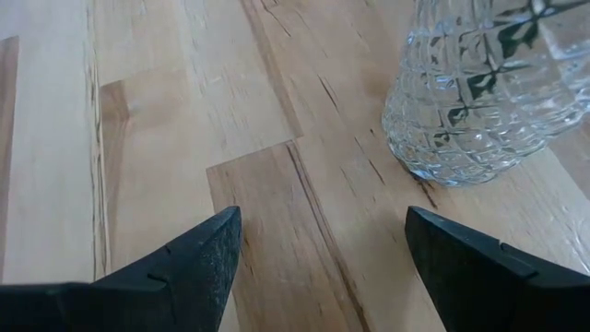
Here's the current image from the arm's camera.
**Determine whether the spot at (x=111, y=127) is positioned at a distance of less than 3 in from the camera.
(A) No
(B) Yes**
(A)

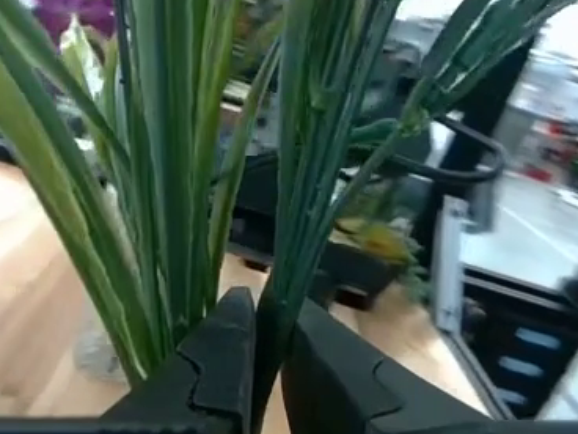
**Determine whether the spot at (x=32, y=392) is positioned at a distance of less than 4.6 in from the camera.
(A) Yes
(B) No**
(B)

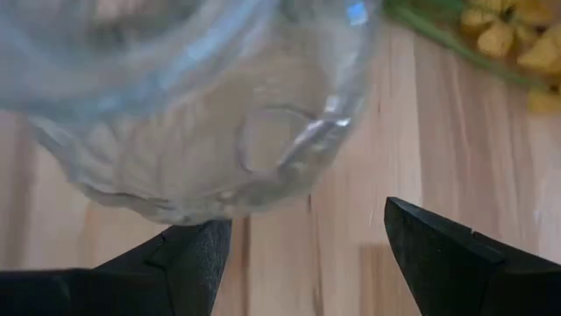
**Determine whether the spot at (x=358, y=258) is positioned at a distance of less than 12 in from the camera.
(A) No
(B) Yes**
(B)

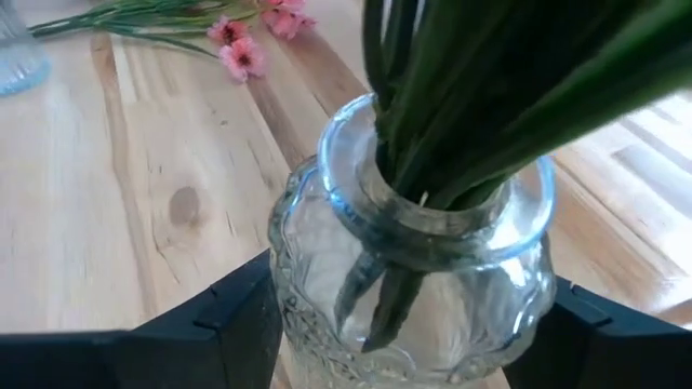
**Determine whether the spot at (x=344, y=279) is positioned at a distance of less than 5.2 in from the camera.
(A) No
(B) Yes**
(B)

